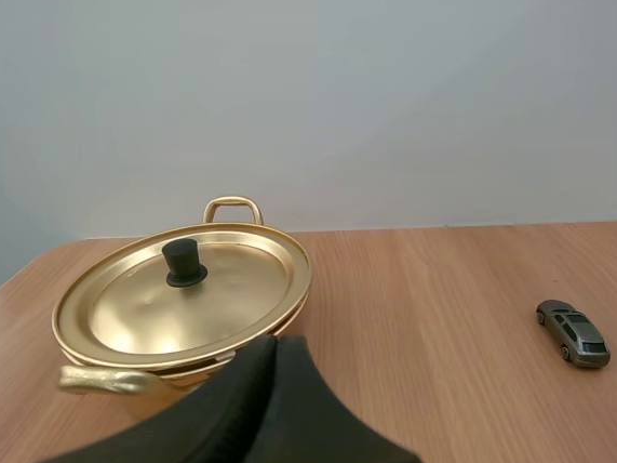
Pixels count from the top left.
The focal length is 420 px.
Question: When you look at this photo, can you tell me which of the two, the small grey toy car located at <574, 332> or the shallow gold pot located at <185, 304>, is positioned farther away from the camera that took it?
A) the shallow gold pot
B) the small grey toy car
Answer: B

Question: Grasp planning: width of the black knob located at <185, 264>?
Answer: 0.8 inches

Question: Check the length of the black knob located at <185, 264>.
A) 2.5 inches
B) 1.3 inches
Answer: B

